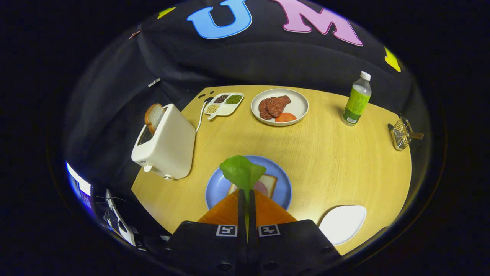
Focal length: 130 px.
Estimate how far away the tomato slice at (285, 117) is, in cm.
42.2
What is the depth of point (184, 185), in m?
0.327
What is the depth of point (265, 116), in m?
0.397
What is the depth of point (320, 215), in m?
0.206
